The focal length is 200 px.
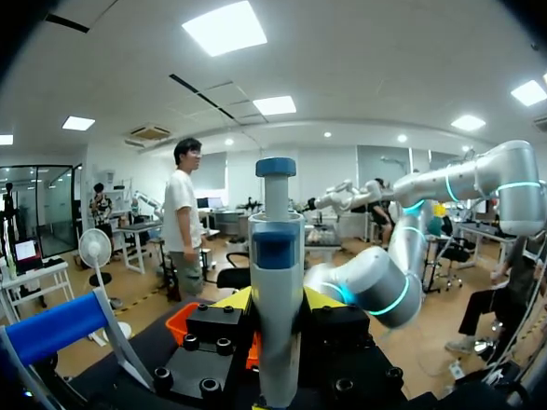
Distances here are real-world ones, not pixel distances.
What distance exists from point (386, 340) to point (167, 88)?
142.26 inches

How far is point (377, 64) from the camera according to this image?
61.70 inches

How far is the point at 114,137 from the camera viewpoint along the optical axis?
3.061 metres

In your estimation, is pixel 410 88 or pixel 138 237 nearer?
pixel 410 88

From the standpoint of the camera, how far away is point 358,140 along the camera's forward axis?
438.3 cm

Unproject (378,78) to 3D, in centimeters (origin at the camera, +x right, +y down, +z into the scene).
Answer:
(129.9, -160.3, 184.8)

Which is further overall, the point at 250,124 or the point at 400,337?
the point at 250,124

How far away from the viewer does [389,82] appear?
6.127 feet

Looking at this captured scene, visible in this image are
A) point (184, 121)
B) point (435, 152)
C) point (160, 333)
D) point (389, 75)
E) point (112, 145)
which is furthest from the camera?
point (435, 152)

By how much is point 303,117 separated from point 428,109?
7.681 feet

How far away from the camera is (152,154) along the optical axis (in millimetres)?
4706

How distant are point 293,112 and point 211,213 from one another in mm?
3587

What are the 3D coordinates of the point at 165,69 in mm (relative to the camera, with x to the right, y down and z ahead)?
(-1188, -1512, 1557)

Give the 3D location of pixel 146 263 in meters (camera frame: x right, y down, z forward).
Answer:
(-2.376, 1.056, 3.038)

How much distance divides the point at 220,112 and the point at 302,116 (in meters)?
1.478

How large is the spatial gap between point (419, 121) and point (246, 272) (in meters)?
3.988

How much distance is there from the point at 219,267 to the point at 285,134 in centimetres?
310.4

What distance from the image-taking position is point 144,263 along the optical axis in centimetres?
300.8

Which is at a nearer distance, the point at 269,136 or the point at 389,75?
the point at 389,75

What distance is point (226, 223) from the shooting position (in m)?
5.445

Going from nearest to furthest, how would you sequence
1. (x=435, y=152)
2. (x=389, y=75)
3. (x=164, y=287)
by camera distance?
1. (x=389, y=75)
2. (x=164, y=287)
3. (x=435, y=152)

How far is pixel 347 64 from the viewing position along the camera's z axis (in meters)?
1.695

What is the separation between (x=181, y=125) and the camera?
3.374m
